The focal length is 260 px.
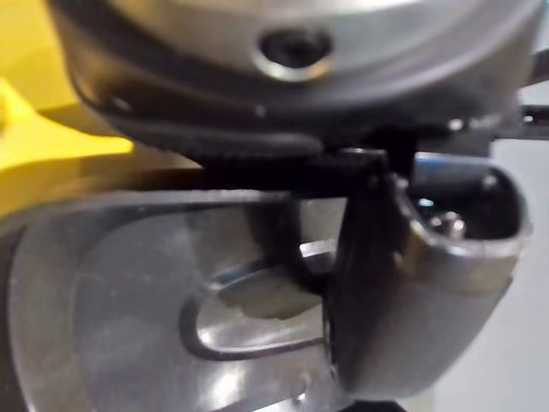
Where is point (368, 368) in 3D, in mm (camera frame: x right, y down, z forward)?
(24, 43, 74)

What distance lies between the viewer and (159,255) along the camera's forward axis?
0.105 m

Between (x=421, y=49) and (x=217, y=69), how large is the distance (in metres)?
0.034

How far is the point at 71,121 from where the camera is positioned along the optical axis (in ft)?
0.297

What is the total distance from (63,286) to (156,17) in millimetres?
97

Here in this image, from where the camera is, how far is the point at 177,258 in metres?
0.107

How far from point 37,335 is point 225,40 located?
115mm

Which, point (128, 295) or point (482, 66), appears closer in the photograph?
point (482, 66)

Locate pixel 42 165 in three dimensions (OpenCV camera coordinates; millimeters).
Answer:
(-82, -19, 87)

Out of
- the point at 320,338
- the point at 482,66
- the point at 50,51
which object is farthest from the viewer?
the point at 320,338

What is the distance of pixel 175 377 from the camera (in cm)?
11.2

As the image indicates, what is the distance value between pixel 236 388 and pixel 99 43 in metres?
0.132

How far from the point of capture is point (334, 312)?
0.256 feet

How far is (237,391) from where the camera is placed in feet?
0.389

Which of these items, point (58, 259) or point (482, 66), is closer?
point (482, 66)

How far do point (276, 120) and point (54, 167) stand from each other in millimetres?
85

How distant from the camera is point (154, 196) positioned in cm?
7.9

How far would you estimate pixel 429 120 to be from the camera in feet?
0.158

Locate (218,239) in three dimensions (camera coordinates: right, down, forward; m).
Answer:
(-0.028, 0.008, 0.108)

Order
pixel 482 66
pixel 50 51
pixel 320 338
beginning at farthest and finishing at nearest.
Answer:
pixel 320 338, pixel 50 51, pixel 482 66

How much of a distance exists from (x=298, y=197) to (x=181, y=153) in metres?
0.034

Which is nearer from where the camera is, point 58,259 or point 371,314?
point 371,314

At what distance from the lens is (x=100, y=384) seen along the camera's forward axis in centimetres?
10.4
